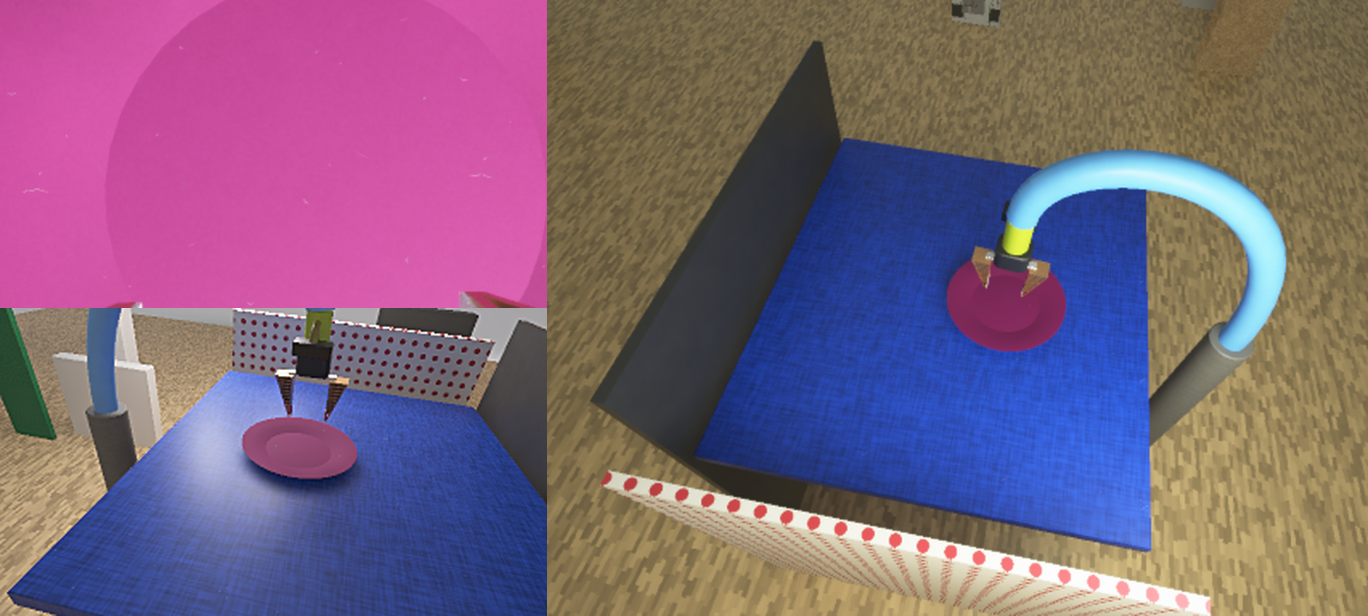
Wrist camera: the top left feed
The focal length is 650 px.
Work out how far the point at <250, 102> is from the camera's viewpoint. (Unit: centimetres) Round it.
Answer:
Somewhere near 21 cm.
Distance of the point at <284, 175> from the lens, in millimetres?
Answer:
It's 216 mm away.
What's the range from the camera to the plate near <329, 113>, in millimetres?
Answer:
That's 213 mm.
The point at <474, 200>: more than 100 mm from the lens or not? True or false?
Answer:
true
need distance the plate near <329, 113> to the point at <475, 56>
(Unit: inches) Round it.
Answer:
About 2 in.
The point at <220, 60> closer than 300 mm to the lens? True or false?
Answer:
true
